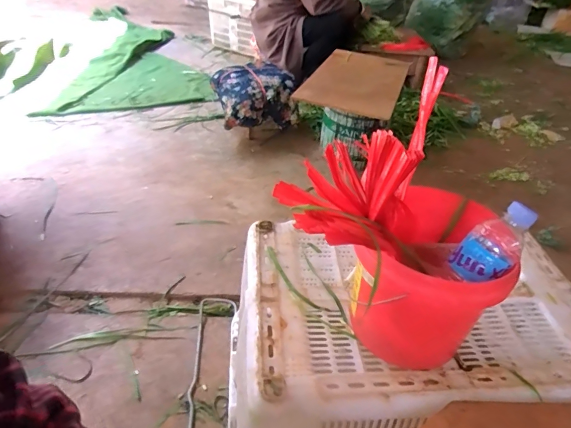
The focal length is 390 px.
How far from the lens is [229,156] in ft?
5.581

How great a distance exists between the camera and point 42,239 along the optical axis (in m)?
1.207

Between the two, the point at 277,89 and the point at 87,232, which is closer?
the point at 87,232

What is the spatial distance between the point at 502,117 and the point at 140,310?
203.3 centimetres

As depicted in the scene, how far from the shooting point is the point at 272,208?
1.396 meters

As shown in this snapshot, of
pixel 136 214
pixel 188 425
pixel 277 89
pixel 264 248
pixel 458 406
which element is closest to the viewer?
pixel 458 406

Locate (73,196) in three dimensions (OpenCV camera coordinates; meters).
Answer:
(-0.752, -0.063, 1.384)

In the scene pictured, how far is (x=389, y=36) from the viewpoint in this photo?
2.233 m

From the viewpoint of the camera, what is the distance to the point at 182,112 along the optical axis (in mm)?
1985

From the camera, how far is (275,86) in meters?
1.679

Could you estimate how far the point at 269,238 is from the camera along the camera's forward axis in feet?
2.428

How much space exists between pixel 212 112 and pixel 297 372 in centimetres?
163.3

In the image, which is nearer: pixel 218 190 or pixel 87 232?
pixel 87 232

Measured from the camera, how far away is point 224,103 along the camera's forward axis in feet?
5.453

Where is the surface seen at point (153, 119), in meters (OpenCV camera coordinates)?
(-0.655, -0.468, 1.930)

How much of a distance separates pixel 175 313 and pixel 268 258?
46.0 centimetres

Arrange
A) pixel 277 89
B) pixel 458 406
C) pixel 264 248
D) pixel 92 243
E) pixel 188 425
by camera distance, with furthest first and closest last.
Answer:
pixel 277 89, pixel 92 243, pixel 188 425, pixel 264 248, pixel 458 406

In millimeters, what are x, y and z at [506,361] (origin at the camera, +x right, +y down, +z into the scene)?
(331, 221, 581)

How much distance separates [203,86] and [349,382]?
197.9cm

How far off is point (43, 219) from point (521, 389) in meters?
1.358

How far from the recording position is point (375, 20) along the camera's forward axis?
87.26 inches

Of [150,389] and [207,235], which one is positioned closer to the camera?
[150,389]

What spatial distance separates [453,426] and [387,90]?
1163 millimetres
